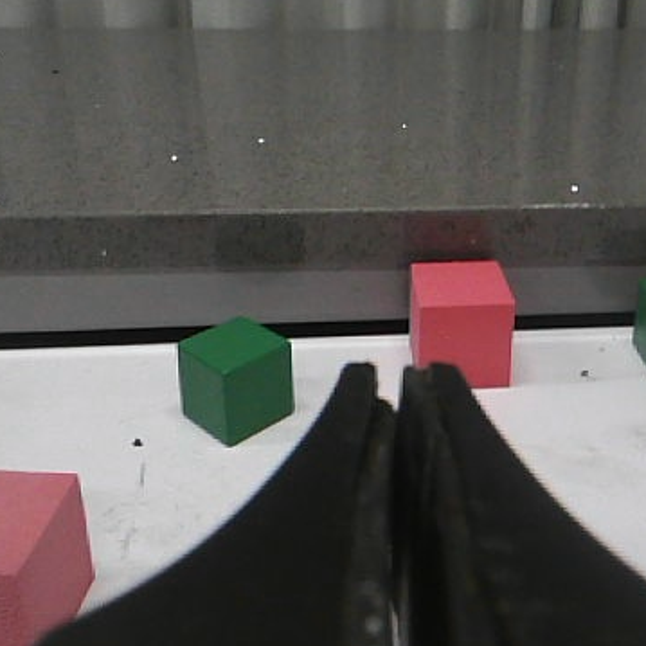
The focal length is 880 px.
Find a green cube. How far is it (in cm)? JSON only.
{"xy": [234, 366], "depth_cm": 48.6}
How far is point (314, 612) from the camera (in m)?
0.063
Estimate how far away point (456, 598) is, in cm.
7.3
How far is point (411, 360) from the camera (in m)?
0.583
